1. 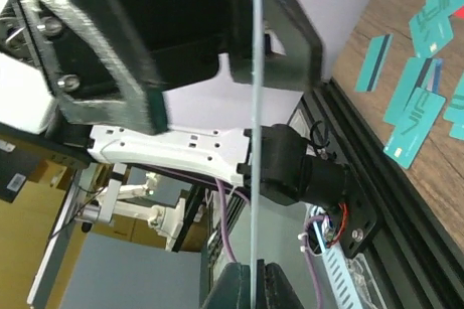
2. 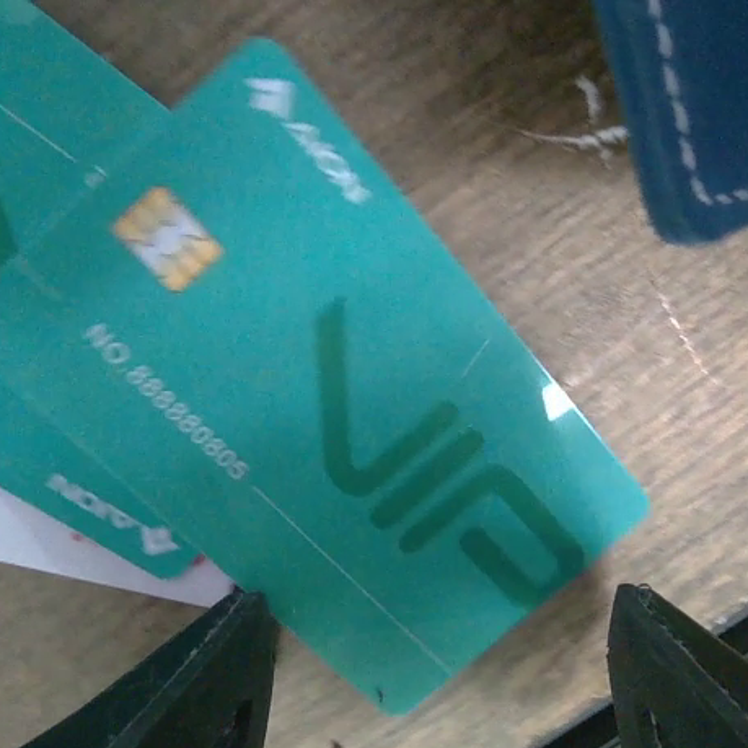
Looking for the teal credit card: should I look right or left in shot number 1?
right

